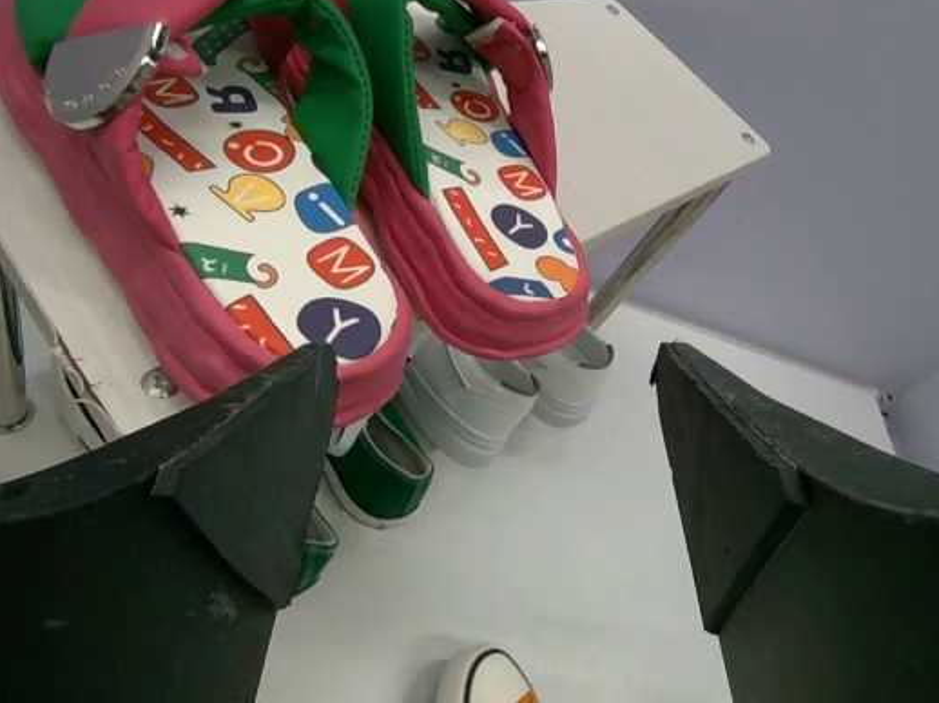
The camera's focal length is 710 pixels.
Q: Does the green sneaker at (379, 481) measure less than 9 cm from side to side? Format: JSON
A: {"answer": true}
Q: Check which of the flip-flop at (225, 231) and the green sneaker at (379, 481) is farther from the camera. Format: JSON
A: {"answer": "green sneaker"}
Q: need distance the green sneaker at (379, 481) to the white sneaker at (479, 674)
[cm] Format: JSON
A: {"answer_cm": 15.4}
